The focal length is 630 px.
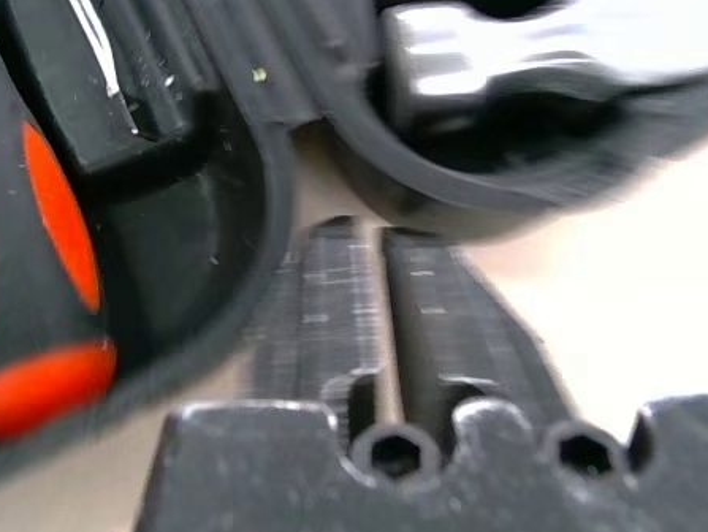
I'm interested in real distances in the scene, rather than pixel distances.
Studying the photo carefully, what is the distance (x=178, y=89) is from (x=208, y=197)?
2.1 cm

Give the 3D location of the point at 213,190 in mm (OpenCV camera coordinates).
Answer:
(-27, -14, 118)

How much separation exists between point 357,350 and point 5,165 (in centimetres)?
5.9

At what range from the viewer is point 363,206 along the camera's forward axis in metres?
0.129

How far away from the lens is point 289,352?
74 millimetres

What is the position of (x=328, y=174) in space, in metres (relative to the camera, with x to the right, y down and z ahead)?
(-0.005, -0.019, 0.130)

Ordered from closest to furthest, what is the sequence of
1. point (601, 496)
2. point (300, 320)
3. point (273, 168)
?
point (601, 496) < point (300, 320) < point (273, 168)

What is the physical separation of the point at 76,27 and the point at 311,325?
0.078 metres

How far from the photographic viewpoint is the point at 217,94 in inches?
4.24

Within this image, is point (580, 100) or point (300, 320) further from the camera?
point (580, 100)

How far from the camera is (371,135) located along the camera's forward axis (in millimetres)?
103

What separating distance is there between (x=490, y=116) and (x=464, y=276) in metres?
0.036

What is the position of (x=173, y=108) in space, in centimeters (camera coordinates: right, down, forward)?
(-3.2, -2.8, 10.9)

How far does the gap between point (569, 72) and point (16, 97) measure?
0.305ft

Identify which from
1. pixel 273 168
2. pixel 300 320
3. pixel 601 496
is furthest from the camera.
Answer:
pixel 273 168

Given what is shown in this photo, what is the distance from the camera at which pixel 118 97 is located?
109 mm

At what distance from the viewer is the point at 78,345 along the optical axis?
85 millimetres

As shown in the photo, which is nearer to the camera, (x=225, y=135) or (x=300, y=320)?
(x=300, y=320)

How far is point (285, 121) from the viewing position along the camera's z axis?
0.341 ft

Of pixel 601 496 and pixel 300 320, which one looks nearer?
pixel 601 496

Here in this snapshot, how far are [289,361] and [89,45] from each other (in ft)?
0.252

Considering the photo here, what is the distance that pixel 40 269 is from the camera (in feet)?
0.279

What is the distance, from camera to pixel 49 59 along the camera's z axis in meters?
0.110
